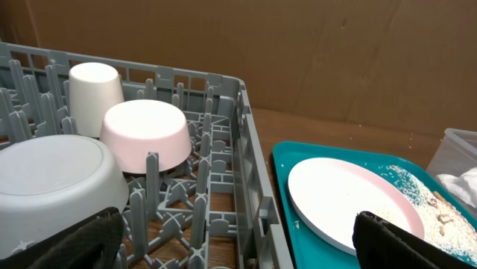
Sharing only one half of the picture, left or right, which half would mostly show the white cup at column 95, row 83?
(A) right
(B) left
(B) left
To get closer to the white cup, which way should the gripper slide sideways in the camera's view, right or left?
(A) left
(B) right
(A) left
